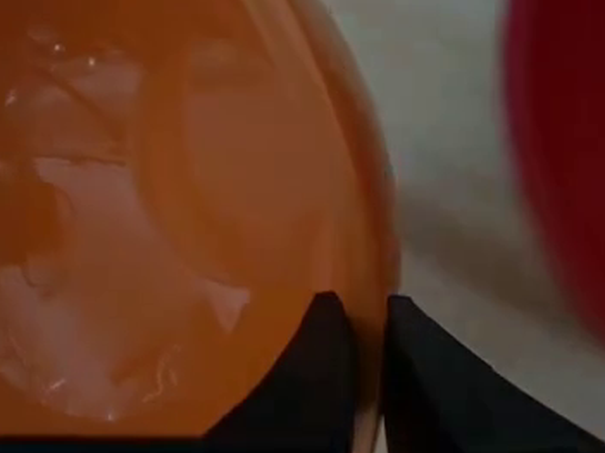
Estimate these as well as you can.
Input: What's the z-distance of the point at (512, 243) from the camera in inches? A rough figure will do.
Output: 11
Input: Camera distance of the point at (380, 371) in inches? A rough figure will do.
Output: 4
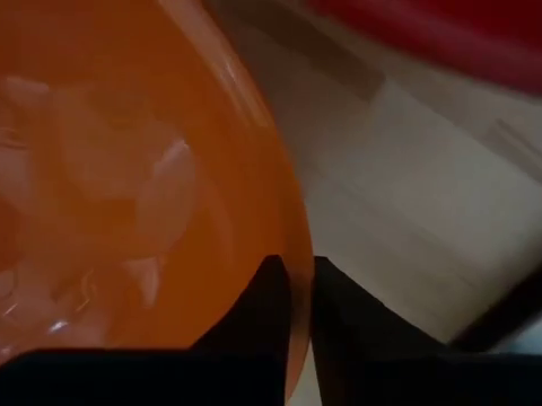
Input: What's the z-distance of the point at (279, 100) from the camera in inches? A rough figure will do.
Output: 7
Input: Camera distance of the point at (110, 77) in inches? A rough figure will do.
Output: 6
